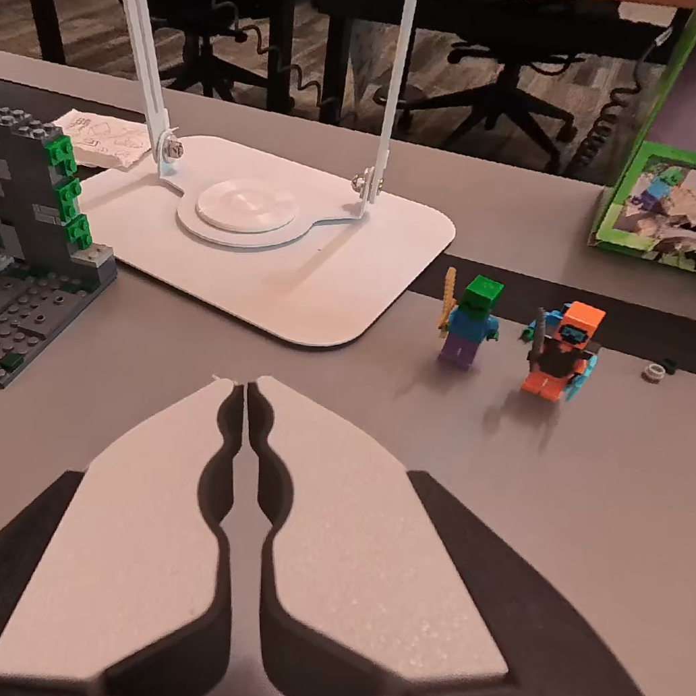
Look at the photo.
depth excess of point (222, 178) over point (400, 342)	4.0 inches
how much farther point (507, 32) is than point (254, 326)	49.4 inches
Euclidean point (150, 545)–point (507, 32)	66.5 inches
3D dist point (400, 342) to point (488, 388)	1.8 inches
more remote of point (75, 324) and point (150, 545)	Point (75, 324)
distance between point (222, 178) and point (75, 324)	6.7 inches
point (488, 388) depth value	10.4 inches
